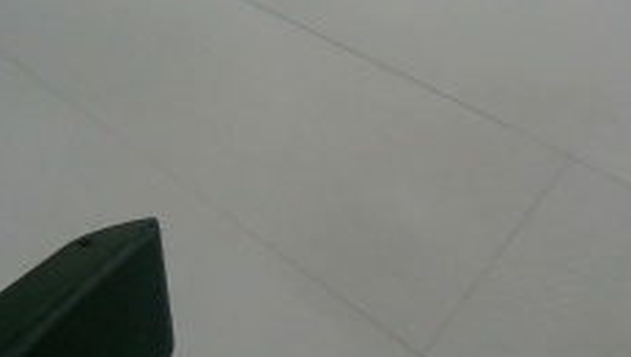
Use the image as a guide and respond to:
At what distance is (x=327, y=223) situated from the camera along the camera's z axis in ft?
0.738

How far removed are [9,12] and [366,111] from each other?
218mm

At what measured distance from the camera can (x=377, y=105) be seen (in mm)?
250

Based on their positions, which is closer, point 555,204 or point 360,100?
point 555,204

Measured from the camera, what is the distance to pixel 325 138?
24.7 centimetres

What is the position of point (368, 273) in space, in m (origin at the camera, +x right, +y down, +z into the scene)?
(0.019, 0.034, 0.210)

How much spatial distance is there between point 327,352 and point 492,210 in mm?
77

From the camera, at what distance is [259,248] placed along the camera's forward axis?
0.747 feet

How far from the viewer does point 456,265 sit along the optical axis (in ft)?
0.662

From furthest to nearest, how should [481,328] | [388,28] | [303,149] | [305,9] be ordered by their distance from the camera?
[305,9]
[388,28]
[303,149]
[481,328]

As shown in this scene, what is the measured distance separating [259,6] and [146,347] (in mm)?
240

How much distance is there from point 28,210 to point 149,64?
85 millimetres

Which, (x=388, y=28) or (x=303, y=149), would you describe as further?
(x=388, y=28)

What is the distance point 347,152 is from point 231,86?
69 millimetres

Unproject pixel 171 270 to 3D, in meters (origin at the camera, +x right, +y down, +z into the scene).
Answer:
(-0.053, 0.035, 0.233)

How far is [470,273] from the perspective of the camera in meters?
0.199

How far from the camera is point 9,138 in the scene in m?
0.296

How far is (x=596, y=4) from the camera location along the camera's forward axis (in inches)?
9.79

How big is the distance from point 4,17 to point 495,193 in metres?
0.282

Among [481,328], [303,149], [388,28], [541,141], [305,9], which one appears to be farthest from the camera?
[305,9]

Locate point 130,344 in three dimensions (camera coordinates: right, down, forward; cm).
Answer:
(-2.4, 2.2, 8.2)

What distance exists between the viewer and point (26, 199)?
27.3 cm

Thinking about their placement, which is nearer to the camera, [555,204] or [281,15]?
[555,204]
